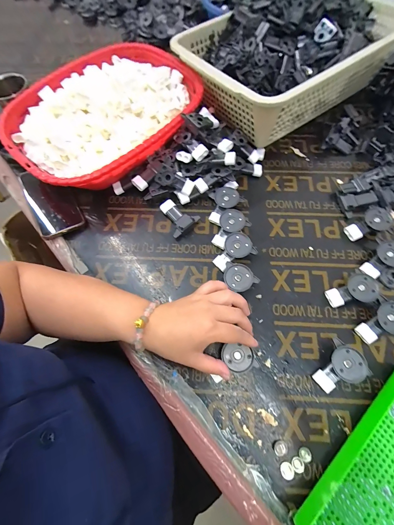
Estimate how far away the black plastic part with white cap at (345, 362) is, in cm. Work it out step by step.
Edges: (353, 348), (326, 393)
True span ≈ 7.2 cm
Span in the image = √((353 − 326)² + (393 − 348)²) = 52 px
Focal length ≈ 230 px
Depth = focal length × true span ÷ span in the image = 230 × 7.2 ÷ 52 = 31.8 cm
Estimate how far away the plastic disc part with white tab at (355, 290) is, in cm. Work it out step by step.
Edges: (324, 293), (379, 285)
True span ≈ 8.6 cm
Span in the image = √((379 − 324)² + (293 − 285)²) = 56 px
Depth = focal length × true span ÷ span in the image = 230 × 8.6 ÷ 56 = 35.3 cm
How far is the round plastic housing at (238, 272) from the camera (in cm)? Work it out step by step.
Edges: (218, 255), (248, 289)
True span ≈ 7.3 cm
Span in the image = √((248 − 218)² + (289 − 255)²) = 45 px
Depth = focal length × true span ÷ span in the image = 230 × 7.3 ÷ 45 = 37.3 cm
